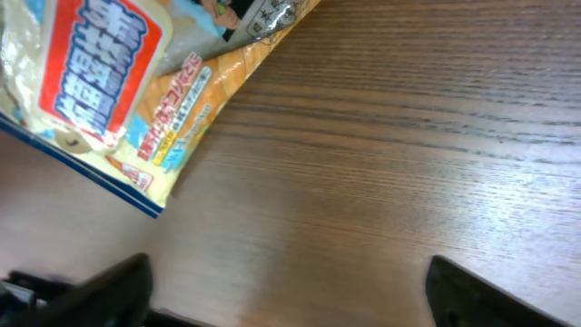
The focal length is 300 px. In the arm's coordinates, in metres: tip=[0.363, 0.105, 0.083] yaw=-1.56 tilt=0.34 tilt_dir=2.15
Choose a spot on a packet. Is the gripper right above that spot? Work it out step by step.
Packet: pixel (125, 69)
Going straight down, the gripper lands at: (335, 134)
Offset right in the picture: about -0.101 m
Offset up in the picture: about 0.038 m
Picture right, in the arm's axes = (cos(yaw), sin(yaw)) = (cos(-1.56), sin(-1.56)) = (0.011, -1.000)
Picture up, in the arm's axes = (-sin(yaw), cos(yaw)) = (1.000, 0.011)
Move = offset right * picture right + offset up * picture up = -0.101 * (0.011, -1.000) + 0.038 * (1.000, 0.011) = (0.037, 0.101) m
New position = tip + move = (0.363, 0.105) + (0.037, 0.101) = (0.400, 0.206) m
Distance to move = sqrt(0.037^2 + 0.101^2) = 0.108 m
Lined up (within 0.02 m)? 0.108 >= 0.02, so no
